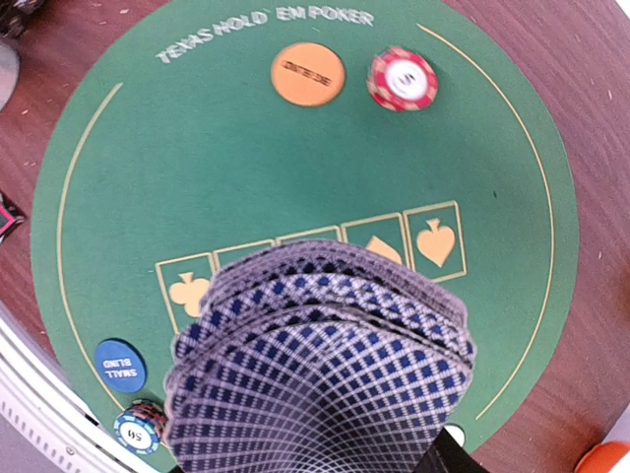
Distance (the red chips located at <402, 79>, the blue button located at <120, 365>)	11.6in
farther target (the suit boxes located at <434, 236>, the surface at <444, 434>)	the suit boxes located at <434, 236>
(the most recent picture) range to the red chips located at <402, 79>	7.5in
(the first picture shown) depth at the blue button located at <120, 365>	8.7in
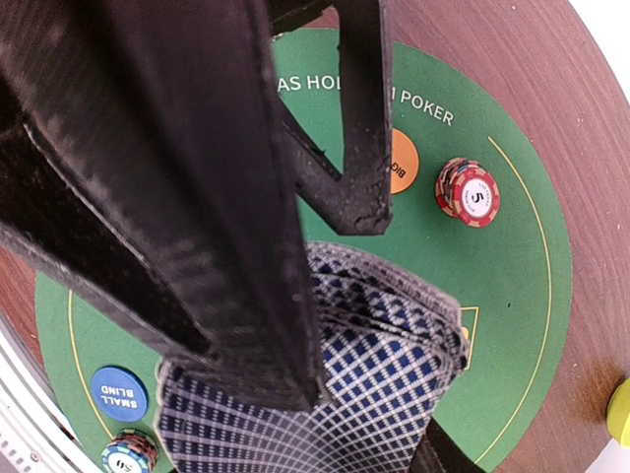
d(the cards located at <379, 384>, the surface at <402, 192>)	7.6in
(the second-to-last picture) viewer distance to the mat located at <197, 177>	8.6in
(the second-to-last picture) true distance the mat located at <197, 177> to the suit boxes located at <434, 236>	6.9in
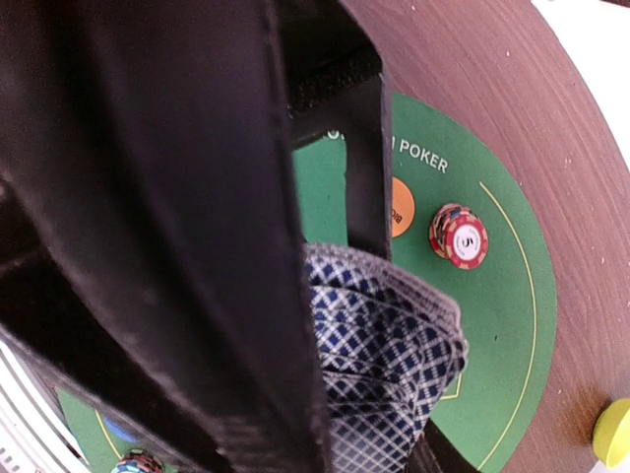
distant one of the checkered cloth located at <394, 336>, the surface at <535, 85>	the surface at <535, 85>
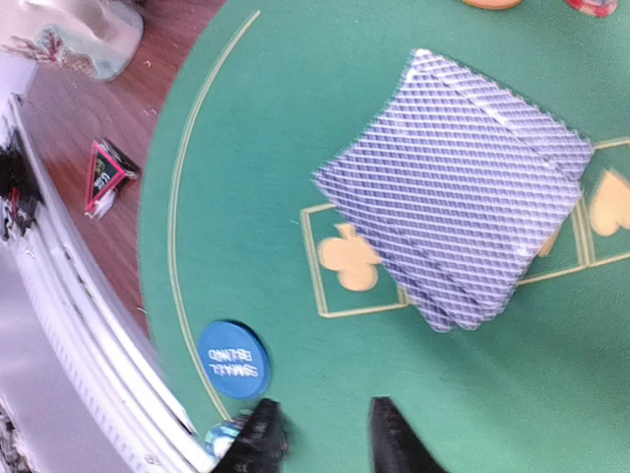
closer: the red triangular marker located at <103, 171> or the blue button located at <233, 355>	the blue button
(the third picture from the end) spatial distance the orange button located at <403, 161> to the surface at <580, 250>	9.0in
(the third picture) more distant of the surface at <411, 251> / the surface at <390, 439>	the surface at <411, 251>
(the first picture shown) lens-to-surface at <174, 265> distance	8.8in
